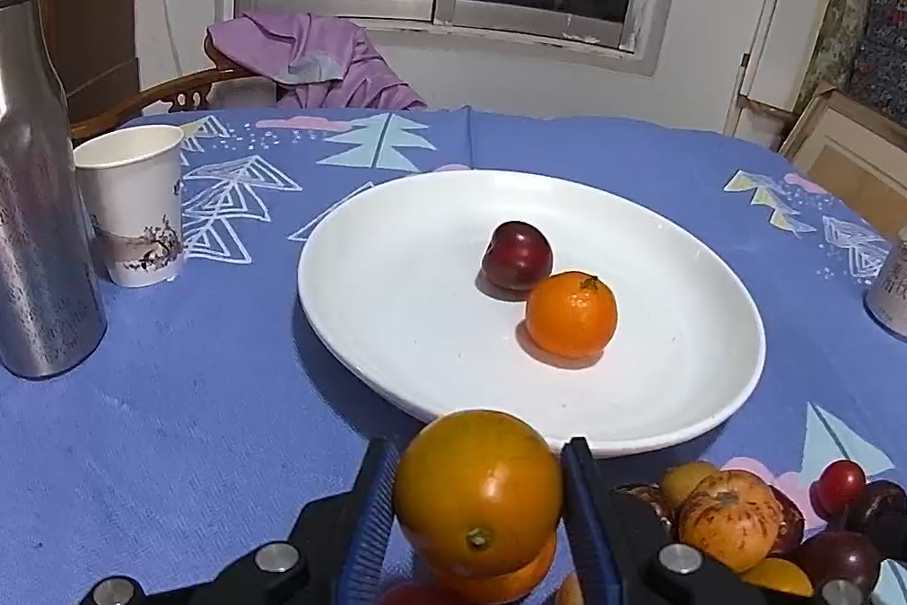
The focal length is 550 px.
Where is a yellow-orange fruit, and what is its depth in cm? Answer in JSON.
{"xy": [476, 491], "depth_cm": 10.1}
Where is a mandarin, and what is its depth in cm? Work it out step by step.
Position in the image: (570, 316)
Opposite edges: (525, 310), (617, 327)
Size in pixels = sqrt((617 - 525)^2 + (327 - 310)^2) = 94 px
Real size: about 4.6 cm
Distance from the camera = focal length * real size / size in pixels = 550 * 4.6 / 94 = 26.9 cm
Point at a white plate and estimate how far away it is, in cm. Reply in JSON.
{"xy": [395, 347], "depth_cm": 27.2}
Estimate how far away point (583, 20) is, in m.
1.375
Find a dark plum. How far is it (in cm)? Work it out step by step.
Position in the image: (515, 254)
Opposite edges: (503, 295), (533, 226)
Size in pixels = sqrt((533 - 503)^2 + (295 - 226)^2) = 75 px
Real size: about 4.3 cm
Distance from the camera = focal length * real size / size in pixels = 550 * 4.3 / 75 = 31.5 cm
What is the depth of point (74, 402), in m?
0.216
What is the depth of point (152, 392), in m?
0.231
